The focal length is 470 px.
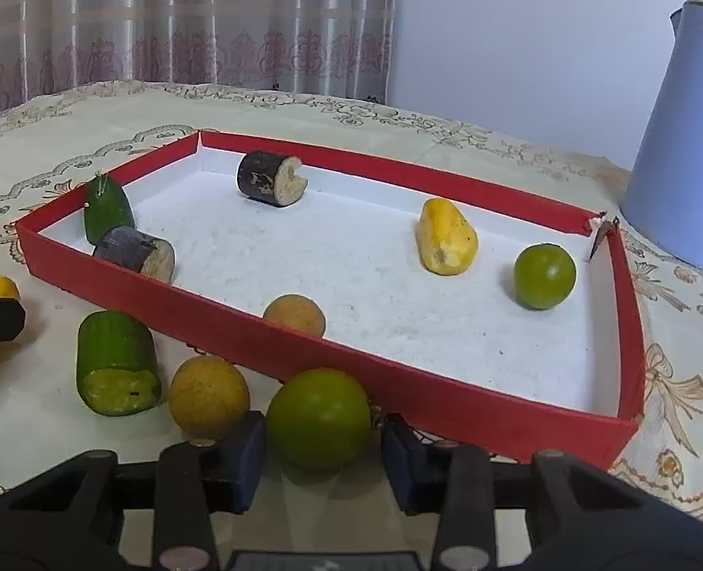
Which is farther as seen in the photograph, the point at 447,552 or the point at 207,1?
the point at 207,1

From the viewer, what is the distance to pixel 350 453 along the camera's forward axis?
5.31 inches

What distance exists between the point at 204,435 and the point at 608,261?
24.3cm

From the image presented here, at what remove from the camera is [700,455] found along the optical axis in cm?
17.0

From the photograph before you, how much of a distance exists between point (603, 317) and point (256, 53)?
3.555 ft

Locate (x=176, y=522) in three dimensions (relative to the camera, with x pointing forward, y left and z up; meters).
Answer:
(0.062, 0.026, -0.036)

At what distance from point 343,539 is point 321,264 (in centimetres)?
16.2

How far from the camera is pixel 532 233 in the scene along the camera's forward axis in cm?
30.6

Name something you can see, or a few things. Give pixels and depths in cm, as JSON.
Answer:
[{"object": "green fruit", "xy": [318, 417], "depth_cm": 12.9}]

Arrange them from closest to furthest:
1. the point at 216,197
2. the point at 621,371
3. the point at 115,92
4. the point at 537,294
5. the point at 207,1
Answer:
the point at 621,371 → the point at 537,294 → the point at 216,197 → the point at 115,92 → the point at 207,1

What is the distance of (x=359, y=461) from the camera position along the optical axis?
163mm

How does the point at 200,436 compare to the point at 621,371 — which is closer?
the point at 200,436

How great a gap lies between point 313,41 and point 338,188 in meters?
1.043

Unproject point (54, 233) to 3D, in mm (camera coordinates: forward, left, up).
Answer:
(249, 180, 33)

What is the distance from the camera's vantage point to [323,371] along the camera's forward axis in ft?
0.466

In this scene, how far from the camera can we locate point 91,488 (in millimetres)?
68

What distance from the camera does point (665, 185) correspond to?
1.140ft

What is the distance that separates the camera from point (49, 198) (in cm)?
32.3
